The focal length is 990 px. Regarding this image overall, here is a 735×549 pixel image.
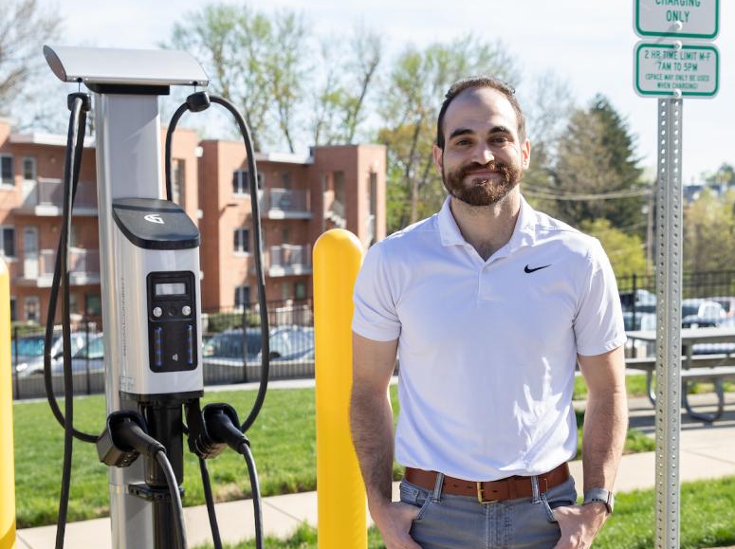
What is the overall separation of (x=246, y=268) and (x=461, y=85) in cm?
4089

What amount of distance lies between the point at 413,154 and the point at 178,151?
56.7 ft

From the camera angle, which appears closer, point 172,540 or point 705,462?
point 172,540

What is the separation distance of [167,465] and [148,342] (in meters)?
0.30

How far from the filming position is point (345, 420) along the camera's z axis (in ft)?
10.5

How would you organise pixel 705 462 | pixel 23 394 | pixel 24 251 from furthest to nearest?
pixel 24 251
pixel 23 394
pixel 705 462

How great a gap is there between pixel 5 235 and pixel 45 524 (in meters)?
31.6

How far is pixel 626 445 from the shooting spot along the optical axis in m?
8.10

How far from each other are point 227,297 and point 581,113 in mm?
25745

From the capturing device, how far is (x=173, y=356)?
7.94 ft

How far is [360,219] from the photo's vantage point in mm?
46647

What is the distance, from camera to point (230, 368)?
70.5 feet

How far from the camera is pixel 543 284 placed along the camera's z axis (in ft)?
7.85

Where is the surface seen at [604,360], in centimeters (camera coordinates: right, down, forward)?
(59, 21, 247)

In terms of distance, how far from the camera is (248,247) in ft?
145

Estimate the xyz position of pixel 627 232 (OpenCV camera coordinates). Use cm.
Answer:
(1540, -248, 5885)

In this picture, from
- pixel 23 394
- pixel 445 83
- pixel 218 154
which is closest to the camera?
pixel 23 394

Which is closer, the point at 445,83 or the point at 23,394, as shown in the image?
the point at 23,394

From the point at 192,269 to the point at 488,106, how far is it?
831 millimetres

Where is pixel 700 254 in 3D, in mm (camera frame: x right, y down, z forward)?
(16586, -998, 49557)

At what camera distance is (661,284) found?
3402 millimetres

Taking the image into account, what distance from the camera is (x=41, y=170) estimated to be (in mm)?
36482

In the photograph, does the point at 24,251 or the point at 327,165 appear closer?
the point at 24,251
